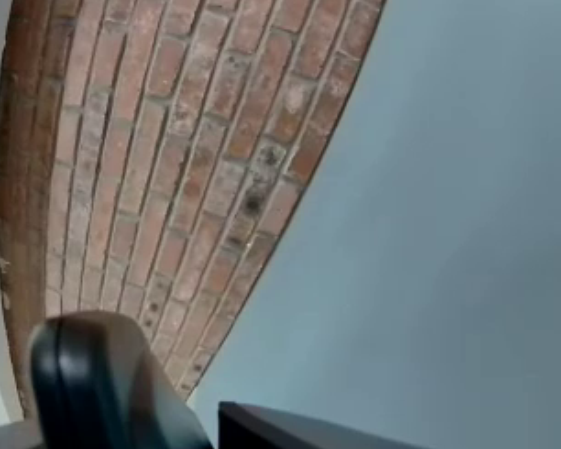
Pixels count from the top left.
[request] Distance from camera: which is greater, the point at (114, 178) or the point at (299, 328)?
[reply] The point at (114, 178).
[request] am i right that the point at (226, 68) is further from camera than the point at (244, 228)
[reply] No.
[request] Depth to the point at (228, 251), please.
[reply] 57.7 centimeters.
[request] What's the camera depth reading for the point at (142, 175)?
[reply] 49.6 centimeters.
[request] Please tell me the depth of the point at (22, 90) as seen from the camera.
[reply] 38.7 centimeters.
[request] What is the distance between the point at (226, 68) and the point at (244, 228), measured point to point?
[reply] 29.7 centimeters.
